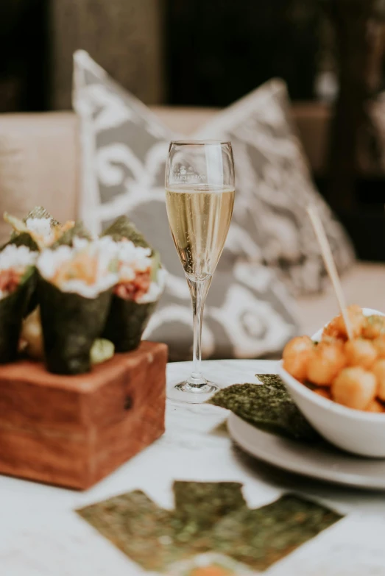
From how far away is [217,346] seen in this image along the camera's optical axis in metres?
1.70

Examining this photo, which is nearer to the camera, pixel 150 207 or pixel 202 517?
pixel 202 517

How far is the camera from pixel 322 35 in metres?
4.65

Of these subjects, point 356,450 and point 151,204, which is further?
point 151,204

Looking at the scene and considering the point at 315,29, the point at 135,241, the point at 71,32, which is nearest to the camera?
the point at 135,241

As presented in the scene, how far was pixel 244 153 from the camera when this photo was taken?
2117 mm

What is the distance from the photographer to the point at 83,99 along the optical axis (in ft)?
6.07

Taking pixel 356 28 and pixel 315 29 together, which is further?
pixel 315 29

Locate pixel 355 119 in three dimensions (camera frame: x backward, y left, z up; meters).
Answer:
(-3.24, -0.70, 0.72)

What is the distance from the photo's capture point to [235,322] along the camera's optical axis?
1743mm

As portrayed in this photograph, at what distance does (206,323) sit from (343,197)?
72.1 inches

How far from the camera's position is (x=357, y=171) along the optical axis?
378 cm

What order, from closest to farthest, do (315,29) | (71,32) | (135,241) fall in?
1. (135,241)
2. (71,32)
3. (315,29)

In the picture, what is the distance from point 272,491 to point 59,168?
1.37 metres

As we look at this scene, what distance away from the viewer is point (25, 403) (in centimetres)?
64

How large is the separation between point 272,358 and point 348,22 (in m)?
1.93

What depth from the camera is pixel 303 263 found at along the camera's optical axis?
2.17 metres

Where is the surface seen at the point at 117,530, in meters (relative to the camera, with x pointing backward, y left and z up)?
(-0.59, 0.06, -0.19)

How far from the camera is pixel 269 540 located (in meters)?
0.58

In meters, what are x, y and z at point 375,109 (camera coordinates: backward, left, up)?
(-4.06, -0.98, 0.96)

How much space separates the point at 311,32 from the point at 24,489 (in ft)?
14.2

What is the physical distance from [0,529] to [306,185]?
187 centimetres

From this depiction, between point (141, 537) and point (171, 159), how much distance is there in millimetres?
471
